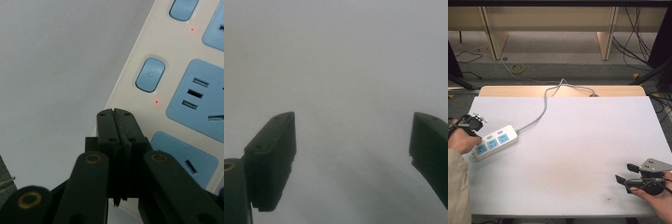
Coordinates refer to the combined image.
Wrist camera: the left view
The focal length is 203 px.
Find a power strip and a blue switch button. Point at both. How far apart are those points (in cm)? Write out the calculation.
Power strip: pixel (197, 93), depth ≈ 10.5 cm
Blue switch button: pixel (150, 74), depth ≈ 11.1 cm
Difference across the image ≈ 2.5 cm
Depth difference = 11.1 - 10.5 = 0.6 cm
Straight-line distance = √(difference across the image² + depth difference²) = √(2.5² + 0.6²) = 2.6 cm
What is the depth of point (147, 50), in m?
0.112
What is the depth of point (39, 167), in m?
0.158
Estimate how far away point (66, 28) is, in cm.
15.5
